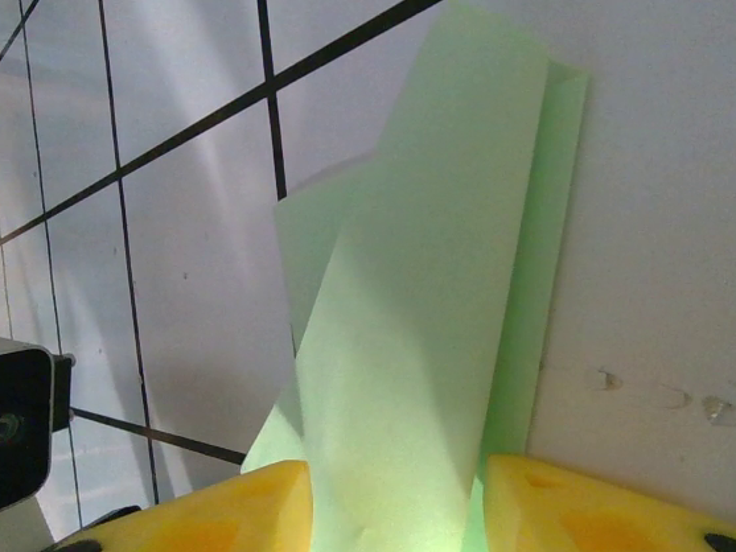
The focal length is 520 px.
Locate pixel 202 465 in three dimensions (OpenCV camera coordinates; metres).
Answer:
(-0.055, 0.063, 0.172)

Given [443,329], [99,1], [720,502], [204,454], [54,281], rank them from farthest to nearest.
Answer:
[54,281]
[99,1]
[204,454]
[443,329]
[720,502]

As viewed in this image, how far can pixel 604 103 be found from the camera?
0.253 ft

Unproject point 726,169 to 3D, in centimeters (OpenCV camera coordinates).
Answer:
(4.7, -1.4, 6.7)

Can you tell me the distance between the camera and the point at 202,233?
0.16 metres

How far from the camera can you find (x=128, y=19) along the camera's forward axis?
0.617ft

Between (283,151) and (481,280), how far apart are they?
0.221ft

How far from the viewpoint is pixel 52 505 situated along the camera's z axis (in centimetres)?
30.5

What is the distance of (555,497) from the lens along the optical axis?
7.1 centimetres

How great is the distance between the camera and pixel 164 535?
6.8 centimetres

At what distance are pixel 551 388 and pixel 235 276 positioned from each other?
96 millimetres

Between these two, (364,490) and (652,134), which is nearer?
(652,134)

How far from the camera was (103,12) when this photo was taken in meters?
0.20

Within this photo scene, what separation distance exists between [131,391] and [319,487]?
0.14m

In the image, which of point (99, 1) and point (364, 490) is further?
point (99, 1)

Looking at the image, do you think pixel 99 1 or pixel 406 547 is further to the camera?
pixel 99 1

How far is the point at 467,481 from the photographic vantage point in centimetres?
9.1

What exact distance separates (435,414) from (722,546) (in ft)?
0.15

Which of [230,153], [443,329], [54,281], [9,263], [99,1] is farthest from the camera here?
[9,263]

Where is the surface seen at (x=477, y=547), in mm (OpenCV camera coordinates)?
(20, 51, 95)

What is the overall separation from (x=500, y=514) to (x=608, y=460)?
0.75 inches

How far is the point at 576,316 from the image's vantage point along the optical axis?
82 mm
